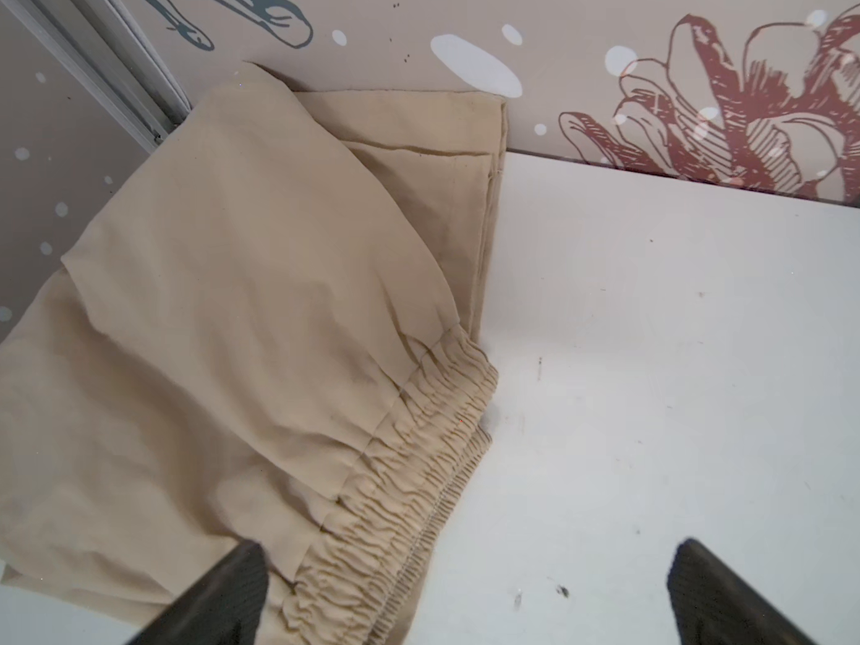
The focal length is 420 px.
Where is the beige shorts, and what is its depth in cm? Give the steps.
Location: (228, 345)
Edges: (61, 262), (491, 439)
Size in the image = sqrt((491 - 61)^2 + (439 - 262)^2) = 465 px
Actual size ≈ 26.5 cm
Depth = focal length * actual size / size in the image = 420 * 26.5 / 465 = 23.9 cm
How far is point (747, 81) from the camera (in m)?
0.251
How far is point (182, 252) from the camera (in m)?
0.236
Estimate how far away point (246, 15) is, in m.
0.280
